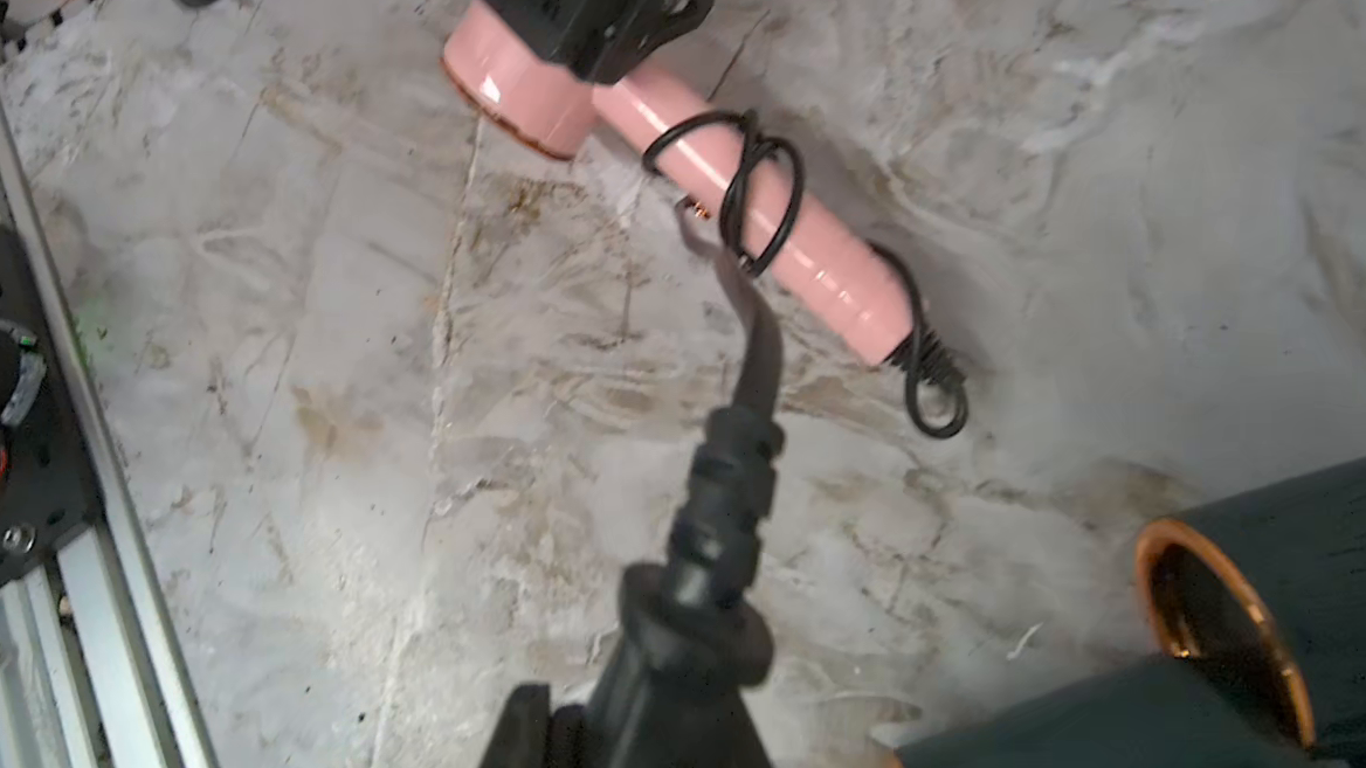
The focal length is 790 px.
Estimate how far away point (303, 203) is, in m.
0.448
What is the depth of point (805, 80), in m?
0.414
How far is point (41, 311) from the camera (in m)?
0.451
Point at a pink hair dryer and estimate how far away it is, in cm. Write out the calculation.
Position in the image: (738, 172)
Edge pixels: (470, 9), (953, 357)
Apparent size = sqrt((953 - 470)**2 + (357 - 9)**2) = 595 px
Actual size ~ 24.8 cm
Distance = focal length * actual size / apparent size = 790 * 24.8 / 595 = 32.9 cm
